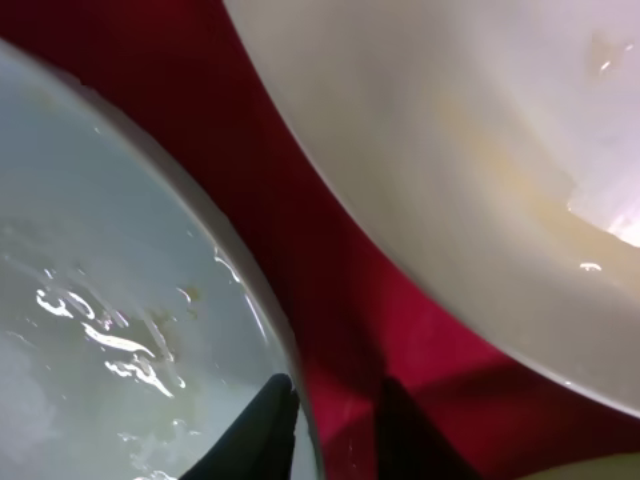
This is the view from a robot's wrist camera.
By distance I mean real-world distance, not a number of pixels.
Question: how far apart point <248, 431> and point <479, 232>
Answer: about 4.8 centimetres

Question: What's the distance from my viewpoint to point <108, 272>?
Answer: about 9.8 centimetres

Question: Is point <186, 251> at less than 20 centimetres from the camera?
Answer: yes

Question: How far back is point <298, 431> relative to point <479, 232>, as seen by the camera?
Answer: about 3.5 centimetres

